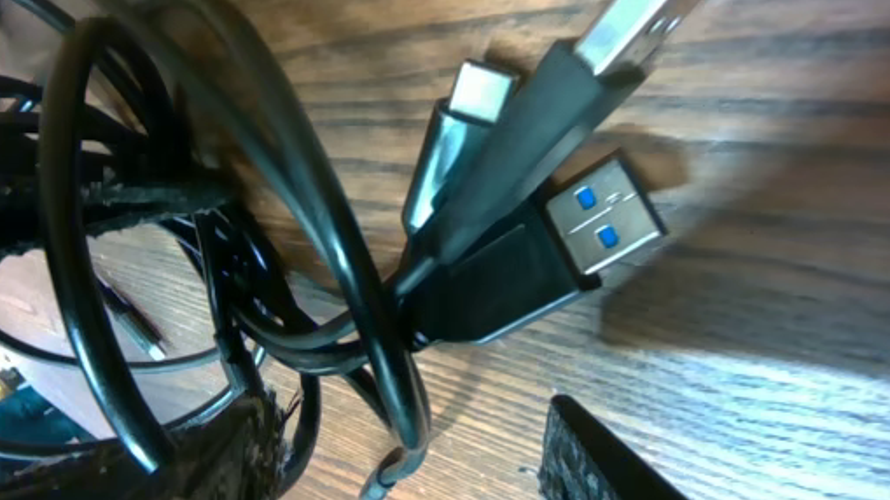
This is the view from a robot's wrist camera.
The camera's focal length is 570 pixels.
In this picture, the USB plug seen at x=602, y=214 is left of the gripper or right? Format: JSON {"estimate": "right"}
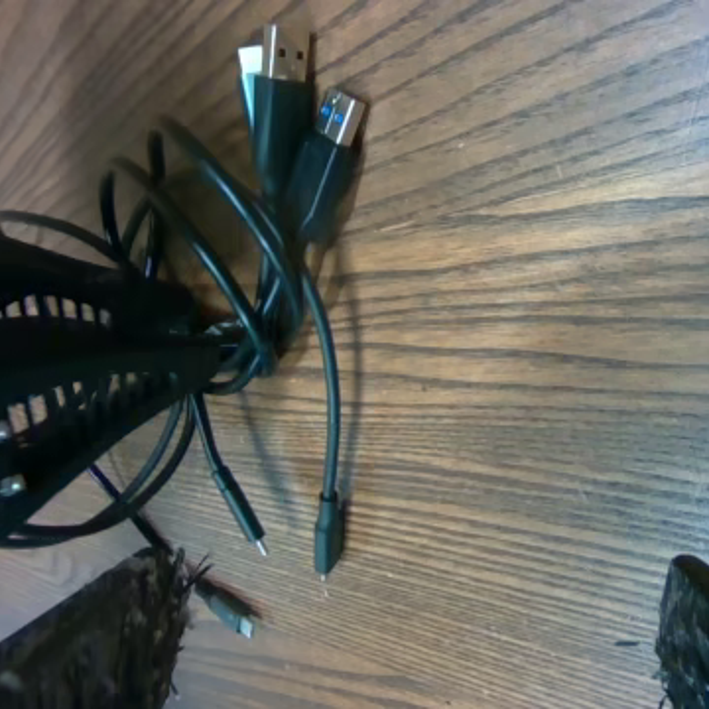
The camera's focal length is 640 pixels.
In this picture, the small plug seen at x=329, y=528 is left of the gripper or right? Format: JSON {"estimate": "left"}
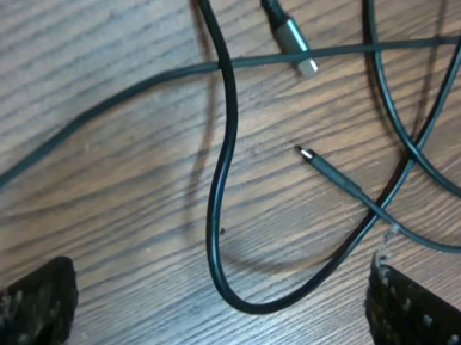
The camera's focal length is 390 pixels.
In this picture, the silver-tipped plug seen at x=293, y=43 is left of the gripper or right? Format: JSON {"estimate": "right"}
